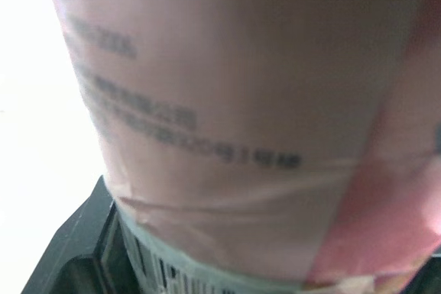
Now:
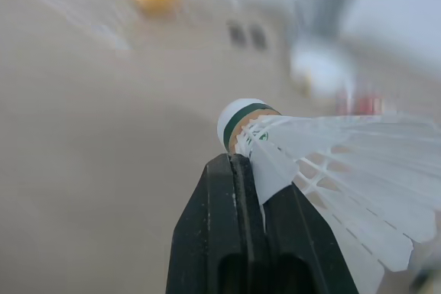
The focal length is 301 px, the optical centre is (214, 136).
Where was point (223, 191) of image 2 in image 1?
on the gripper
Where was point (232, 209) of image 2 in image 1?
on the gripper
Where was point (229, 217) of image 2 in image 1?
on the gripper
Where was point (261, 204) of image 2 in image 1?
on the gripper
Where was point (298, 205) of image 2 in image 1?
on the gripper
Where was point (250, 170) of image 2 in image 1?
on the gripper
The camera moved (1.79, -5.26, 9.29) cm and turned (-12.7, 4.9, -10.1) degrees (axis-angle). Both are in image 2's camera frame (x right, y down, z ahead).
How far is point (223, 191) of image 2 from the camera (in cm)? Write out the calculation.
Same point in image 1: it moves with the camera, so can't triangulate
Estimated depth ≈ 6.8 cm
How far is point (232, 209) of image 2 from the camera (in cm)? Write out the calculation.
Same point in image 1: it moves with the camera, so can't triangulate
Estimated depth ≈ 6.4 cm
